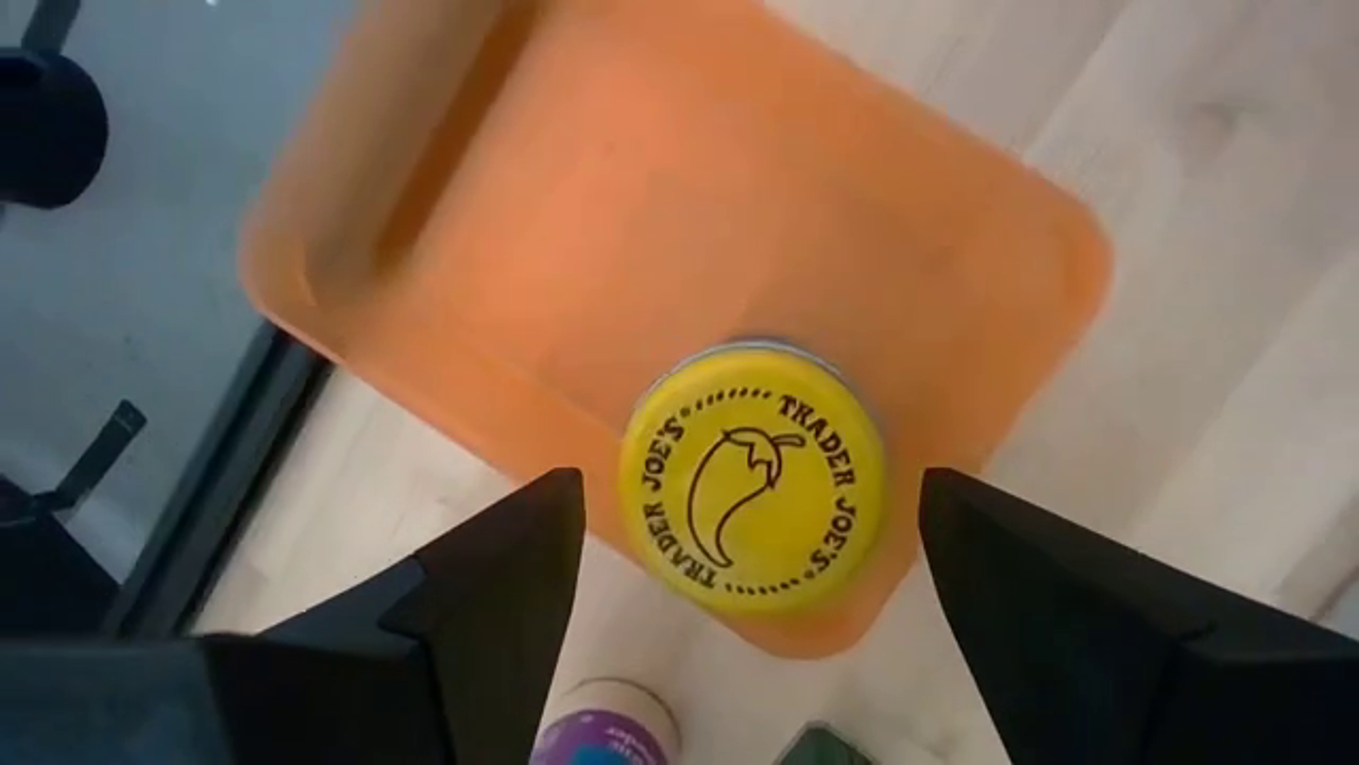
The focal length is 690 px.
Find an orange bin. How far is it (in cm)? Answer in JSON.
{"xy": [601, 183], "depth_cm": 22.5}
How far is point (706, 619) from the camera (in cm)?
23.6
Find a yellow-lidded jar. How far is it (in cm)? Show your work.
Pixel: (752, 481)
Edges: (752, 343), (752, 613)
Span in pixels = 613 - 343 = 270 px
True span ≈ 4.8 cm
Depth = focal length · true span / span in pixels = 690 · 4.8 / 270 = 12.3 cm
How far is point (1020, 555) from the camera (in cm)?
7.9
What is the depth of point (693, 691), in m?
0.24
